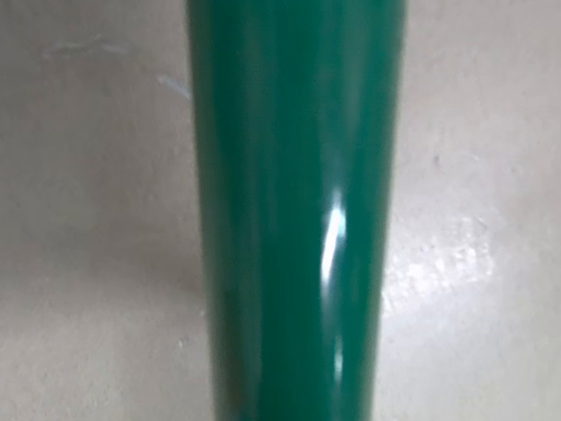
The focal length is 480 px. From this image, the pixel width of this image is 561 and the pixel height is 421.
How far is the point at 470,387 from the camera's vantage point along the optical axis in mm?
140

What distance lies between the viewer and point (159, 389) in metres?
0.132

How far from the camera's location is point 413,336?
5.20 inches

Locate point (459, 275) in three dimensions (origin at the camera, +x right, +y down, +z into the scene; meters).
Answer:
(0.048, 0.016, 0.126)

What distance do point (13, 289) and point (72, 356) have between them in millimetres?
22

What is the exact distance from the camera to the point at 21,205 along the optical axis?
11.2 cm

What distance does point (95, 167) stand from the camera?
0.110 metres

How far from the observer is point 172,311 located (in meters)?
0.124

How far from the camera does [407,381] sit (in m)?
0.137

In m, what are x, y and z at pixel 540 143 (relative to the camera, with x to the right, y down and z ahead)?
(0.064, -0.015, 0.115)

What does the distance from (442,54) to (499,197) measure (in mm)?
37

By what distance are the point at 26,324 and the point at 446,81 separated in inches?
4.58

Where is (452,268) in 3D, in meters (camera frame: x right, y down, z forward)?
(0.046, 0.015, 0.126)

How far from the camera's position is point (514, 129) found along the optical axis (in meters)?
0.114

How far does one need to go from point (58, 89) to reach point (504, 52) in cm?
9.8

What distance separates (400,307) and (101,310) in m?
0.078

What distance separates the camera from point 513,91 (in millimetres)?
111

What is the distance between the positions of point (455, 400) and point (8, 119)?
0.448ft
